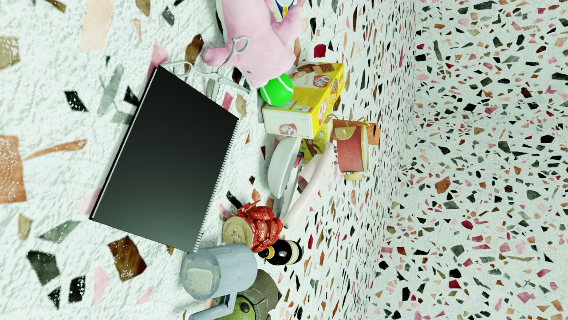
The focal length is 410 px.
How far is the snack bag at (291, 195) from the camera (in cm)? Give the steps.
Opposite edges: (300, 157), (281, 222)
Physical size ≈ 15.7 cm
Size in the image = sqrt((300 - 281)^2 + (222 - 157)^2) = 68 px
Depth = focal length * physical size / size in the image = 410 * 15.7 / 68 = 94.7 cm
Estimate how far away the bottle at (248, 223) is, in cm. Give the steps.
Opposite edges: (226, 244), (270, 208)
Physical size ≈ 10.7 cm
Size in the image = sqrt((270 - 226)^2 + (244 - 208)^2) = 57 px
Depth = focal length * physical size / size in the image = 410 * 10.7 / 57 = 77.0 cm
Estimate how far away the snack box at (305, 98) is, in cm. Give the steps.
Opposite edges: (324, 62), (280, 135)
Physical size ≈ 18.7 cm
Size in the image = sqrt((324 - 280)^2 + (135 - 62)^2) = 85 px
Depth = focal length * physical size / size in the image = 410 * 18.7 / 85 = 90.2 cm
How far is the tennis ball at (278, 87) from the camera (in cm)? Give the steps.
Opposite edges: (264, 100), (292, 80)
Physical size ≈ 6.7 cm
Size in the image = sqrt((292 - 264)^2 + (100 - 80)^2) = 34 px
Depth = focal length * physical size / size in the image = 410 * 6.7 / 34 = 80.8 cm
